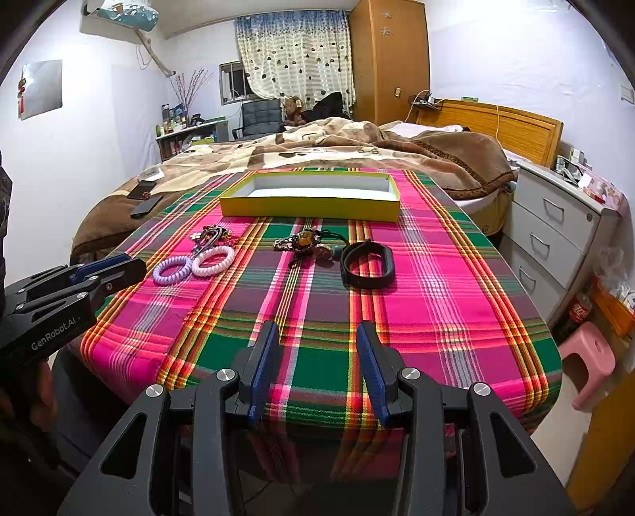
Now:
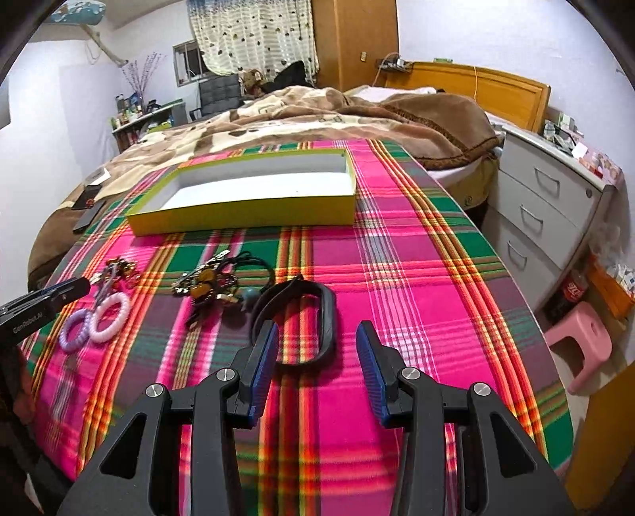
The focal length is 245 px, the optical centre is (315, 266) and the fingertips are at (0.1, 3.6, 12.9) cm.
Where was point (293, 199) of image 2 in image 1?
[358, 199]
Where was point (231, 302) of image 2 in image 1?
[327, 250]
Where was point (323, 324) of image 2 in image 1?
[386, 262]
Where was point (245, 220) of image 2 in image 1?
[322, 212]
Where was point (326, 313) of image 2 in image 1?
[387, 258]
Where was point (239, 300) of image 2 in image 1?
[331, 251]
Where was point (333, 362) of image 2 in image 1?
[391, 284]
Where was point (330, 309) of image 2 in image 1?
[390, 256]
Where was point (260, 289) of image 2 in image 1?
[342, 247]
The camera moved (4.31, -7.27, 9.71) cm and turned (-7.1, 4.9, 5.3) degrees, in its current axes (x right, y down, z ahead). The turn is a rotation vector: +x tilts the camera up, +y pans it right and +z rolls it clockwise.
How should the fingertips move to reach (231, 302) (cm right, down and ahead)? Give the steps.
In image 1: (327, 250)
Lens distortion: small
Without the rotation = (327, 250) rotated by (7.1, -4.9, -5.3) degrees = (303, 219)
Parallax in y = 219 - 302 = -83 px
Pixels from centre = 219 - 266 = -47 px
Depth = (focal length × move down - pixels from centre × move ahead) / parallax = (245 × (-7.27) - (-47) × 9.71) / (-83) = (-1781.15 - (-456.37)) / (-83) = -1324.78 / (-83) = 16.0 cm
Right of the camera ≈ -5.8 cm
Down from the camera ≈ 2.5 cm
From the fingertips = (right, down, depth) - fingertips = (-5.8, 2.5, 16.0) - (0.1, 3.6, 12.9) = (-5.9, -1.1, 3.1) cm
Would the fingertips close on that exact spot? no
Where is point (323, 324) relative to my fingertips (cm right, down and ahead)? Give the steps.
In image 1: (386, 262)
Lens distortion: small
Without the rotation = (386, 262) rotated by (7.1, -4.9, -5.3) degrees = (362, 226)
Parallax in y = 226 - 324 = -98 px
Pixels from centre = 226 - 266 = -40 px
Depth = (focal length × move down - pixels from centre × move ahead) / parallax = (245 × (-7.27) - (-40) × 9.71) / (-98) = (-1781.15 - (-388.4)) / (-98) = -1392.75 / (-98) = 14.2 cm
Right of the camera = (x - centre x) × depth / focal length = (323 - 315) × 14.2 / 245 = 0.5 cm
Down from the camera = (y - centre y) × depth / focal length = (324 - 266) × 14.2 / 245 = 3.4 cm
From the fingertips = (right, down, depth) - fingertips = (0.5, 3.4, 14.2) - (0.1, 3.6, 12.9) = (0.4, -0.2, 1.3) cm
Would the fingertips close on that exact spot? maybe
